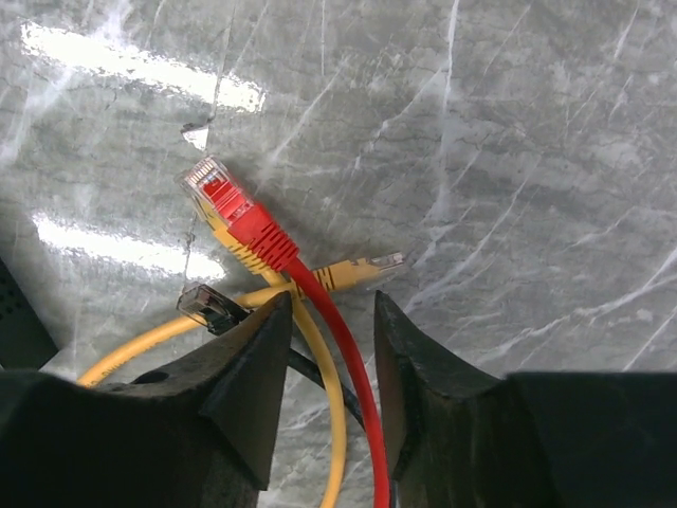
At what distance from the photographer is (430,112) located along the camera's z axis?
0.498 feet

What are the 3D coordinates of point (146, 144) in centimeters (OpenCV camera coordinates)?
(-7.0, -3.8, 14.5)

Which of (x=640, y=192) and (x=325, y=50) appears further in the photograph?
(x=640, y=192)

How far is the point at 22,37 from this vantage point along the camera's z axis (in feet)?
0.436

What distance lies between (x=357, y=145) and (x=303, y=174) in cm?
2.2

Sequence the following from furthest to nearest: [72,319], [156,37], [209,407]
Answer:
1. [72,319]
2. [156,37]
3. [209,407]

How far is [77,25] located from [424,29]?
0.377 feet

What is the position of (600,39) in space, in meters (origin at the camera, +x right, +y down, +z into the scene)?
(0.093, -0.078, 0.151)

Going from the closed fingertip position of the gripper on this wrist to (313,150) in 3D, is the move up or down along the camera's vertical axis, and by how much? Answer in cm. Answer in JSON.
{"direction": "up", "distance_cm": 5.5}

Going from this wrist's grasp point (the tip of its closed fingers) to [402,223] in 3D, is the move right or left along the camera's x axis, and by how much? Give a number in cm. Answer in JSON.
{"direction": "right", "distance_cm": 2.7}

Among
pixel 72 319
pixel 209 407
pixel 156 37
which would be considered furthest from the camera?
pixel 72 319

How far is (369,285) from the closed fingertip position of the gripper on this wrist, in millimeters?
25

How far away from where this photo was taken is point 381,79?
0.483ft

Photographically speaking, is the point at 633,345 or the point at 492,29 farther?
the point at 633,345

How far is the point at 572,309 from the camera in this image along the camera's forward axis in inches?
7.13

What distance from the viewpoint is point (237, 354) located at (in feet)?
0.294

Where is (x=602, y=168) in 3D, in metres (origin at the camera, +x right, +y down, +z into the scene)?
(0.102, -0.033, 0.164)

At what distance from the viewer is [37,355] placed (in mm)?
153

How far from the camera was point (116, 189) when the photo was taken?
0.149 m

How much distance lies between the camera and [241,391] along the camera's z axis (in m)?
0.081

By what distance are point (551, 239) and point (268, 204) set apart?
0.379ft

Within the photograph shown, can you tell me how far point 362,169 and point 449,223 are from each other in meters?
0.041

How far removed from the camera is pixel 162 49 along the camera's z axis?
0.138 metres

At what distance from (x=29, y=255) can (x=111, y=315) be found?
0.036 metres

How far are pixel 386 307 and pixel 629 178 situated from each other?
0.393 feet

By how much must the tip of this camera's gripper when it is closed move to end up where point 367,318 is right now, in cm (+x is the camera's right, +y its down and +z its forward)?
(1.4, 0.9, 2.3)

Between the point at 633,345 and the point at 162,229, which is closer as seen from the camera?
the point at 162,229
